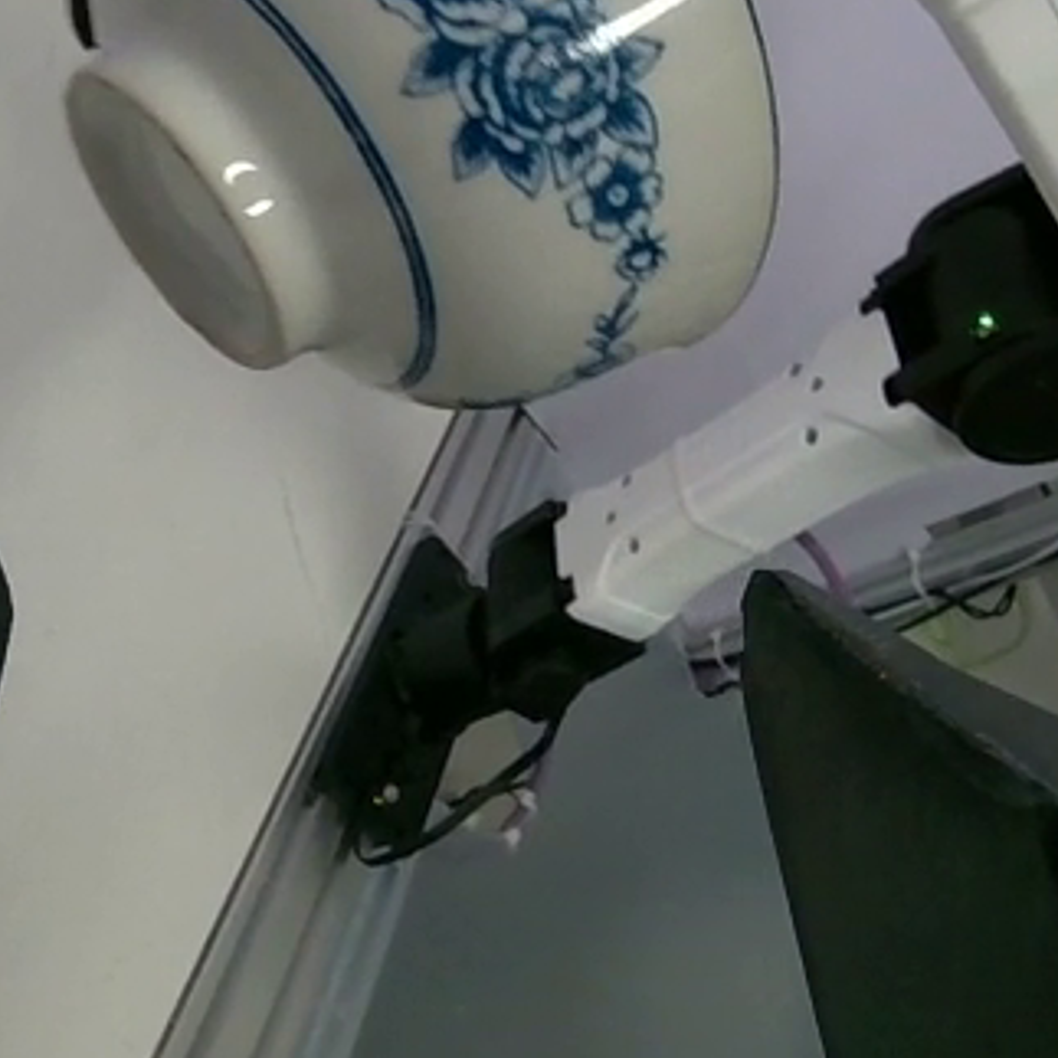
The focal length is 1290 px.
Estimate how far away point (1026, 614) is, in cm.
87.9
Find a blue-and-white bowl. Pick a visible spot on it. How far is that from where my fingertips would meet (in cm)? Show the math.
Where the fingertips would meet: pixel (369, 590), depth ~ 14.9 cm
Blue-and-white bowl: pixel (420, 103), depth ~ 15.2 cm
Ahead = object depth - fingertip depth = 15.2 - 14.9 = 0.3 cm
Right of the fingertips ~ 0.6 cm
Down from the fingertips ~ -5.7 cm
Straight-line distance = sqrt(ahead**2 + right**2 + down**2) = sqrt(0.3**2 + 0.6**2 + (-5.7)**2) = 5.7 cm
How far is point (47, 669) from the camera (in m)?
0.542
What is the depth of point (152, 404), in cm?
65.9
